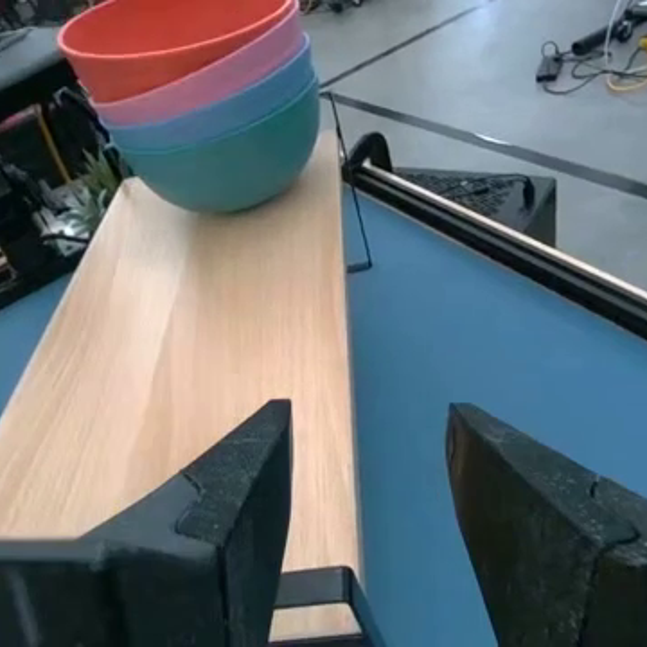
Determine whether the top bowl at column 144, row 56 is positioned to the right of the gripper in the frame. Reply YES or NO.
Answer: NO
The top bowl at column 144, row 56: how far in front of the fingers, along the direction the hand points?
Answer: ~26.0cm
